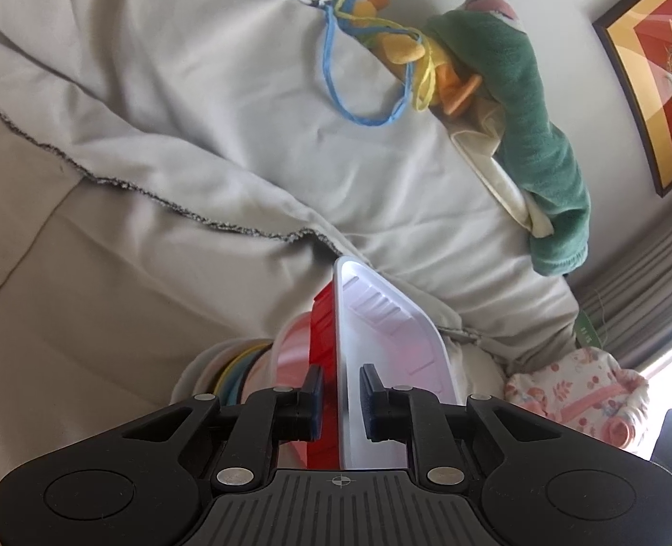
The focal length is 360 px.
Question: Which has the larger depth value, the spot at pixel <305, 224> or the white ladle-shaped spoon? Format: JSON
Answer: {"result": null}

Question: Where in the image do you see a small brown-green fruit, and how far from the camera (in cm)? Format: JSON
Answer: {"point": null, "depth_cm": null}

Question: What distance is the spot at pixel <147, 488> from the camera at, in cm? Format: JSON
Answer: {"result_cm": 5.1}

